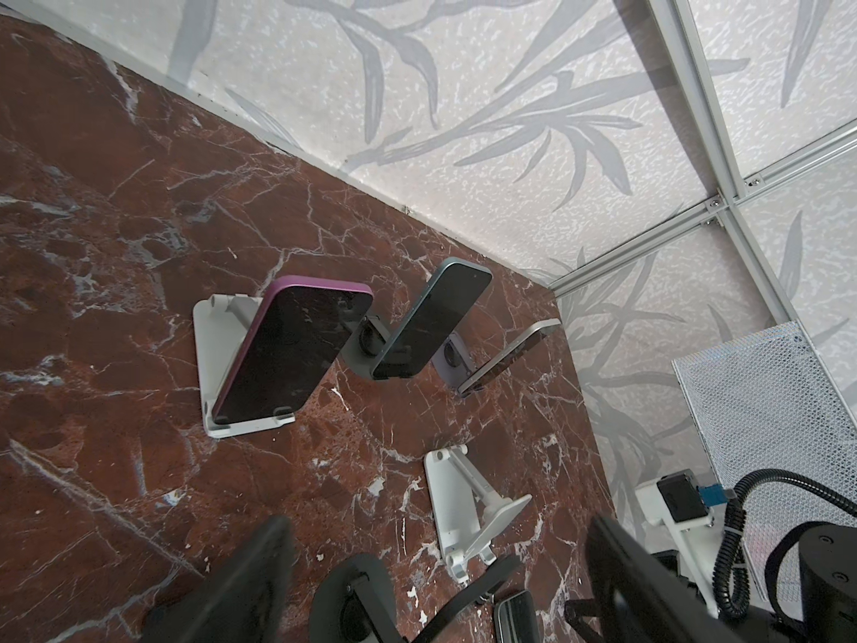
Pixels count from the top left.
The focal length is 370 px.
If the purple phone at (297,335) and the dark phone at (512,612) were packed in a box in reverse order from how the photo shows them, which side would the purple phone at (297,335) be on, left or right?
right
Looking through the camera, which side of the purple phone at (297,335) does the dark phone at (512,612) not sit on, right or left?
left
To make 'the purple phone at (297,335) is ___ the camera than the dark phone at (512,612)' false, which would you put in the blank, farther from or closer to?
farther from
